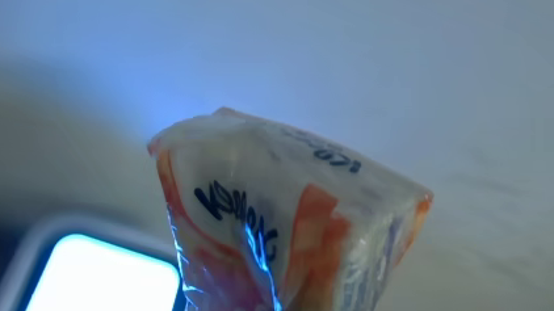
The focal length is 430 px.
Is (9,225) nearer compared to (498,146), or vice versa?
(498,146)

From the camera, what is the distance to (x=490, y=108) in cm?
23.0

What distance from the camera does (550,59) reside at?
209mm

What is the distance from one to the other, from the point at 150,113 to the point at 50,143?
63mm

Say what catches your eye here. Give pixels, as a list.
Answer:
- crinkly orange-white packet [282, 267]

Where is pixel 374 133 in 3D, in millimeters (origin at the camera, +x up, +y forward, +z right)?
(12, 241, 56)

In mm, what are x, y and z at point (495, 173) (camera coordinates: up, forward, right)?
(-12, 264, 141)

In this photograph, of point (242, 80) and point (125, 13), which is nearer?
point (125, 13)

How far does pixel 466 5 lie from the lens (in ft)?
0.628

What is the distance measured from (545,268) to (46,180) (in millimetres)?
384

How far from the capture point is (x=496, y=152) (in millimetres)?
252

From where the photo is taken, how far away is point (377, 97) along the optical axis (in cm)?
22.5

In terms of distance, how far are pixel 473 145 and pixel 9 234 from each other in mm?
299

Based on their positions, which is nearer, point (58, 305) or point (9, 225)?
point (58, 305)

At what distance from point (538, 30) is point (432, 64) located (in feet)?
0.168

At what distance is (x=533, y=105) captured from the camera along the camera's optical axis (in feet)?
0.750

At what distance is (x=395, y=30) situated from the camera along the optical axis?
20.0 centimetres

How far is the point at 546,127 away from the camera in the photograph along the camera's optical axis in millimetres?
239
